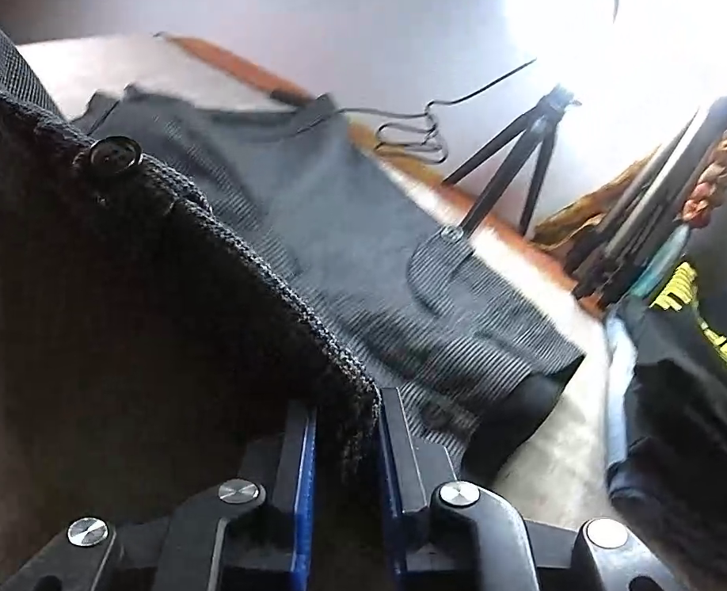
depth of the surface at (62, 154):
12 cm.
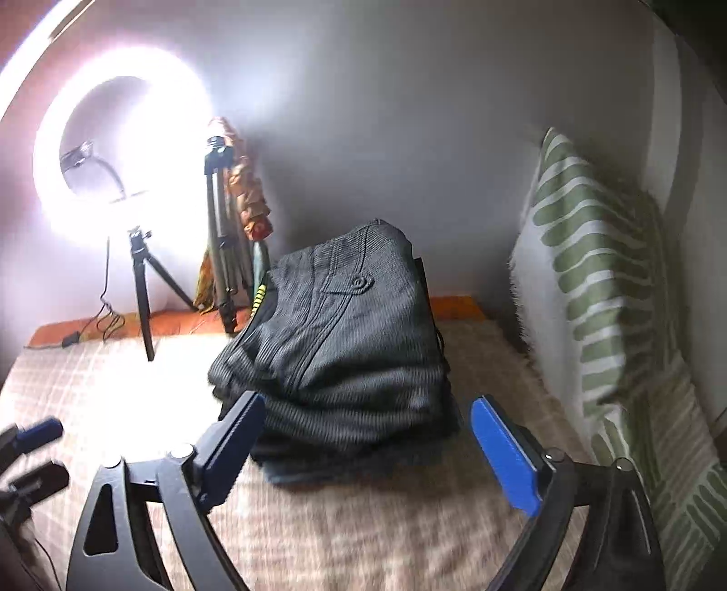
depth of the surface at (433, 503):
25 cm.
